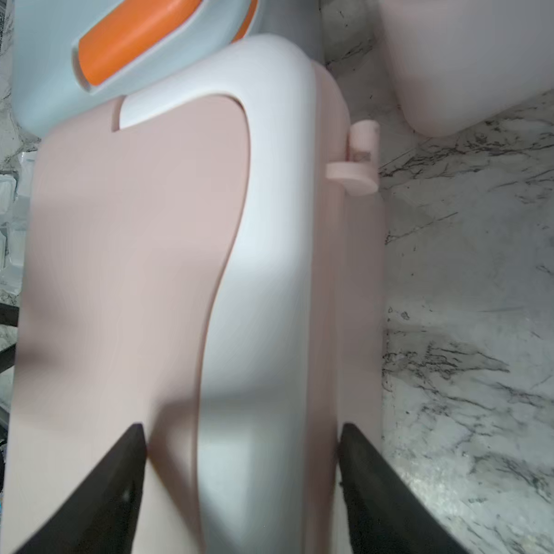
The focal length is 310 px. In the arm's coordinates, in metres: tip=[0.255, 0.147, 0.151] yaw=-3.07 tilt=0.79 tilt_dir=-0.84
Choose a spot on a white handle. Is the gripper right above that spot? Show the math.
White handle: at (257, 287)
Where the gripper would land: (245, 445)
Error right in the picture ≈ 0.010 m
Error up in the picture ≈ 0.044 m
Picture right, in the arm's axes = (cos(yaw), sin(yaw)) = (cos(-3.07), sin(-3.07)) = (-0.997, -0.072)
Picture up, in the arm's axes = (-sin(yaw), cos(yaw)) = (0.072, -0.997)
Move = error right × picture right + error up × picture up = 0.010 × (-0.997, -0.072) + 0.044 × (0.072, -0.997) = (-0.007, -0.045) m
Goal = tip + move = (0.255, 0.147) + (-0.007, -0.045) = (0.248, 0.102) m
Distance to move = √((-0.007)² + (-0.045)²) = 0.046 m
Lined up (within 0.02 m)? 0.046 ≥ 0.02, so no
